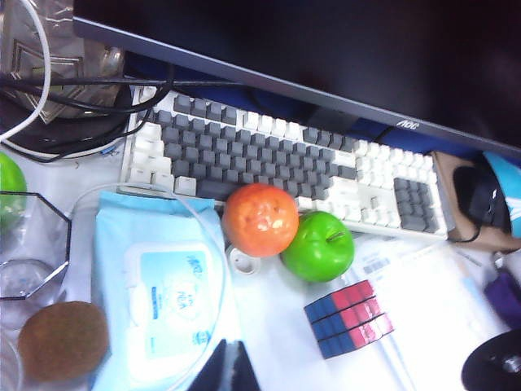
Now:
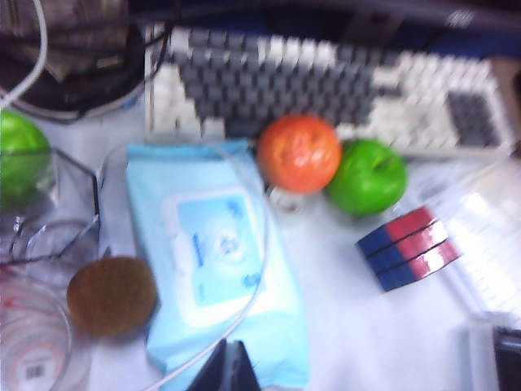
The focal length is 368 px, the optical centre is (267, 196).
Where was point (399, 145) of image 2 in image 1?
[350, 220]
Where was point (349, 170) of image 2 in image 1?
[304, 239]
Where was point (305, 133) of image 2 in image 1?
[269, 202]
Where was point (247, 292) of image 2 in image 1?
[196, 349]
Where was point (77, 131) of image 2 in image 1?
[53, 171]
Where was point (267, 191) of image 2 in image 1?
[227, 251]
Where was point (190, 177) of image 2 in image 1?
[157, 229]
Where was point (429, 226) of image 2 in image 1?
[370, 298]
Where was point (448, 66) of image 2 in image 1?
[397, 157]
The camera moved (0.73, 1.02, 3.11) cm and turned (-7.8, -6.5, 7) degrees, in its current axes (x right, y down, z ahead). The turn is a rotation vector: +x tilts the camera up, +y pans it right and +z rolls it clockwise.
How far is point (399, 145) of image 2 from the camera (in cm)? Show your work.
Same point in image 1: (350, 220)
Lens distortion: small
Without the rotation = (350, 220) rotated by (7.8, 6.5, -7) degrees = (395, 157)
Shift in y = 157 - 145 = 12 px
Pixels from centre = 157 - 196 = -39 px
Depth = (focal length · move down - pixels from centre · move ahead) / shift = (368 · 1.02 - (-39) · 3.11) / 12 = (375.36 - (-121.29)) / 12 = 496.65 / 12 = 41.4 cm
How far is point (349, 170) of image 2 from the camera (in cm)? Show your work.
Same point in image 1: (304, 239)
Lens distortion: small
Without the rotation = (304, 239) rotated by (7.8, 6.5, -7) degrees = (348, 182)
Shift in y = 182 - 170 = 12 px
Pixels from centre = 182 - 196 = -14 px
Depth = (focal length · move down - pixels from centre · move ahead) / shift = (368 · 1.02 - (-14) · 3.11) / 12 = (375.36 - (-43.54)) / 12 = 418.9 / 12 = 34.9 cm
